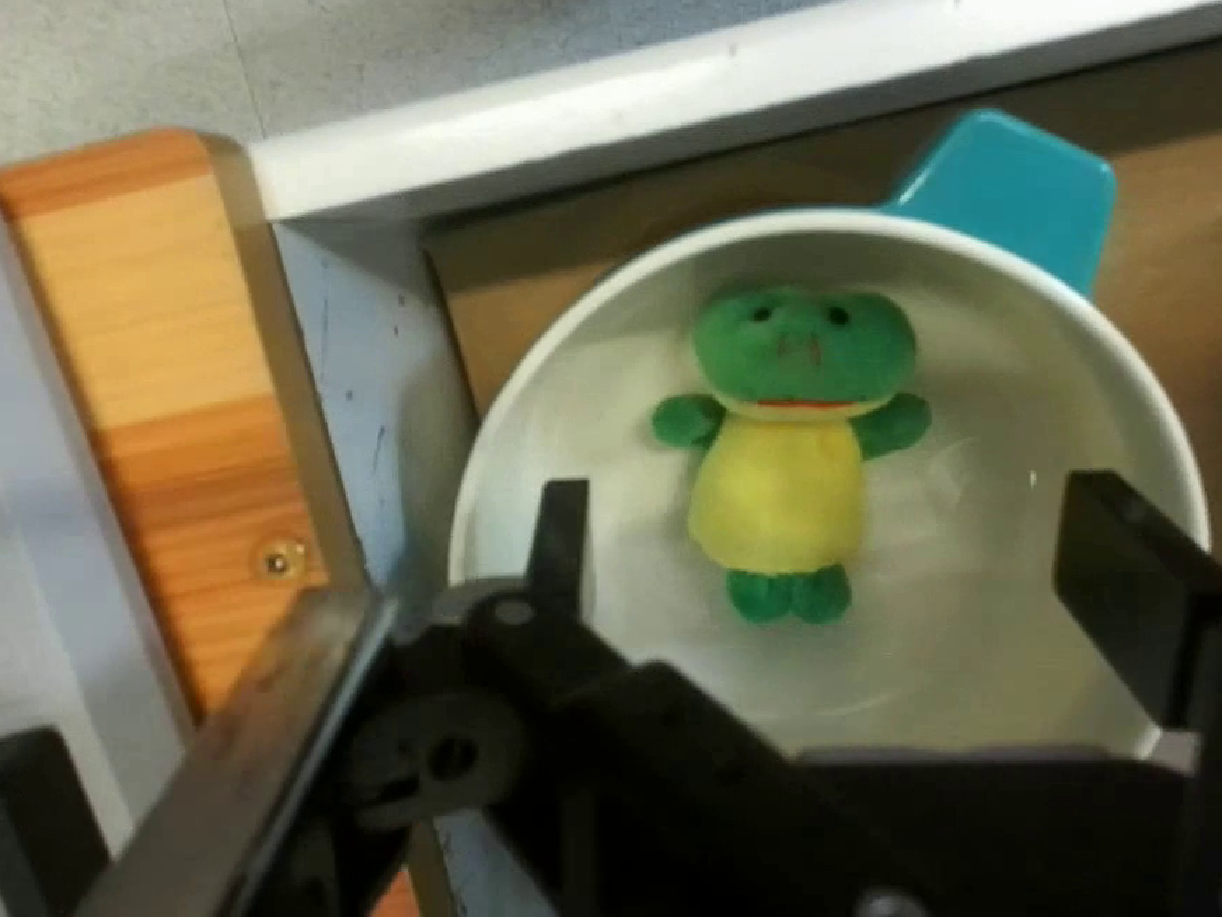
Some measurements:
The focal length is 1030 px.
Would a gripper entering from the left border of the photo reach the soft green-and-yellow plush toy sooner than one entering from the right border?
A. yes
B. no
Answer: B
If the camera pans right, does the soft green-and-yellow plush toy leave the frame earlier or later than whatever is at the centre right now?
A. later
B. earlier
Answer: A
